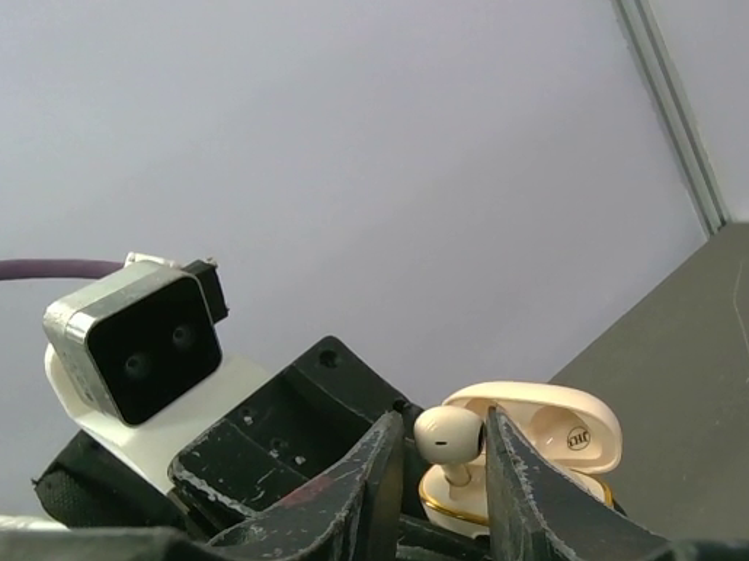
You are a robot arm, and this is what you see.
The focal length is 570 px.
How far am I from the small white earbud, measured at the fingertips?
8 millimetres.

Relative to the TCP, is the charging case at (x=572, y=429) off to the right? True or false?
True.

